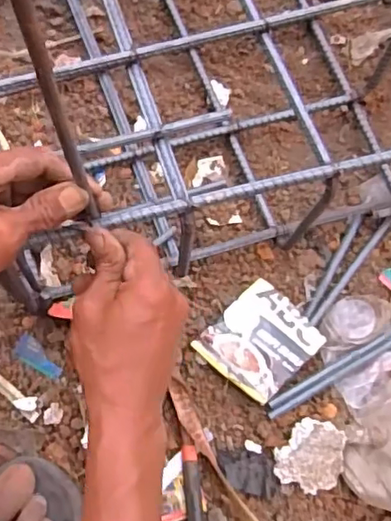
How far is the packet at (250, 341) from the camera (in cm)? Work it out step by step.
Edge pixels: (224, 377), (295, 306)
Real size ≈ 9.3 cm
Size in pixels = √((295 − 224)² + (377 − 306)²) = 100 px
Focal length ≈ 600 px
Distance = focal length × real size / size in pixels = 600 × 9.3 / 100 = 55.8 cm
